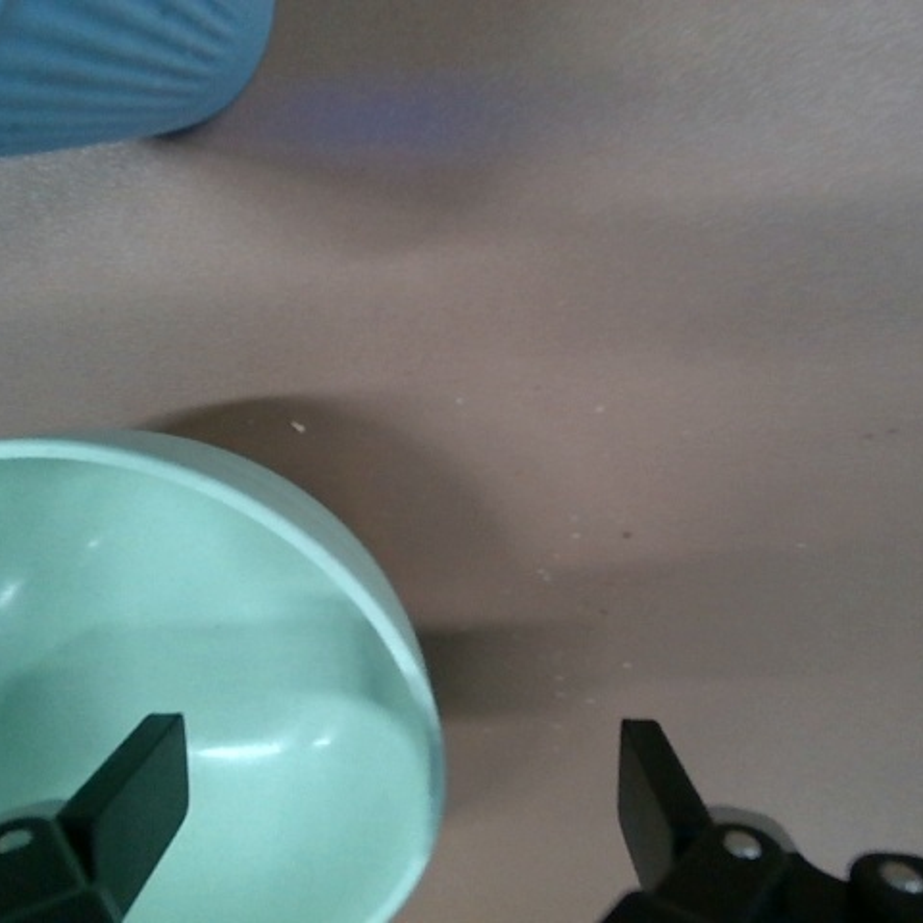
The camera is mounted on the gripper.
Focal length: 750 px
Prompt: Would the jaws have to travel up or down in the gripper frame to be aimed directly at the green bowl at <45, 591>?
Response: You'd move up.

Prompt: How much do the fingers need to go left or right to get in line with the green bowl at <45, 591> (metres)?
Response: 0.092 metres to the left.

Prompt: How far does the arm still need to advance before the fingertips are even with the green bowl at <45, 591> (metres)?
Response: 0.024 metres along the approach axis.

